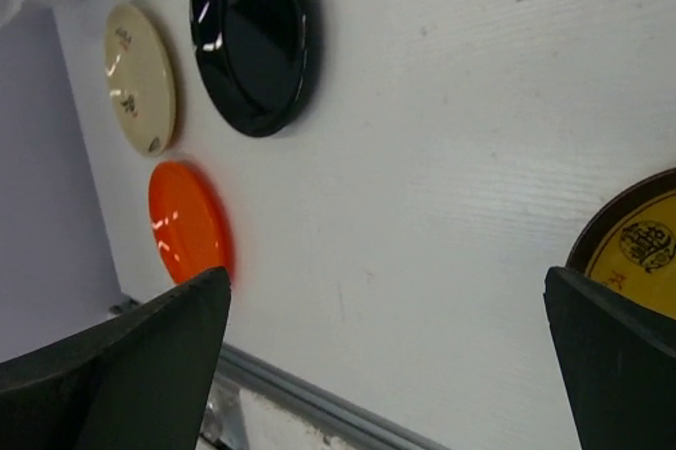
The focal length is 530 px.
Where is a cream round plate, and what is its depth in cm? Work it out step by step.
Position in the image: (140, 82)
Opposite edges: (126, 4), (154, 155)
Span in pixels = √((154 - 126)² + (155 - 4)²) = 154 px
Actual span ≈ 14.9 cm
Distance = focal length · actual span / span in pixels = 530 · 14.9 / 154 = 51.3 cm
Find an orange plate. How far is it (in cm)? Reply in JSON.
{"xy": [188, 223], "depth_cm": 54.0}
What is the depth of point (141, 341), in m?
0.10
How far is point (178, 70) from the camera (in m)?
0.49
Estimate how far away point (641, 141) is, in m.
0.22
